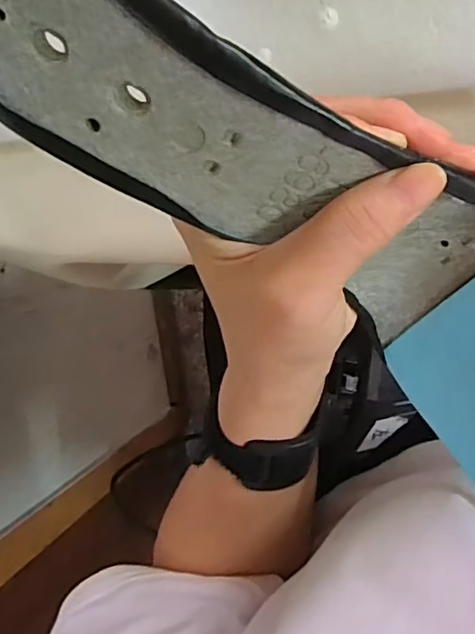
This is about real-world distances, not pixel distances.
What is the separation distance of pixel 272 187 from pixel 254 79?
3.4cm

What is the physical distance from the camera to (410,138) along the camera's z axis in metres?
0.149

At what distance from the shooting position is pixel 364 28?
0.730ft

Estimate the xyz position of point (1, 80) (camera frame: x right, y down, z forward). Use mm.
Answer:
(-58, -63, 146)

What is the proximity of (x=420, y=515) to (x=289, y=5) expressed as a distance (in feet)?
0.751

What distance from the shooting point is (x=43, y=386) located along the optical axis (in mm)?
777

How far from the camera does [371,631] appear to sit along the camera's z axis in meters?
0.207

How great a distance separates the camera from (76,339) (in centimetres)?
82.0

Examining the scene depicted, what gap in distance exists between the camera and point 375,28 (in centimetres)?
22.1

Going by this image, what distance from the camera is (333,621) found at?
214mm

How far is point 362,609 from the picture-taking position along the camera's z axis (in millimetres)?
214

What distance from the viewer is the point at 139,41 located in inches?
5.07

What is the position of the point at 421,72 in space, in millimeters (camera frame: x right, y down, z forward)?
(84, -111, 219)

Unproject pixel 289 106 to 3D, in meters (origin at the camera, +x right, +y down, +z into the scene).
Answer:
(0.014, -0.056, 0.135)
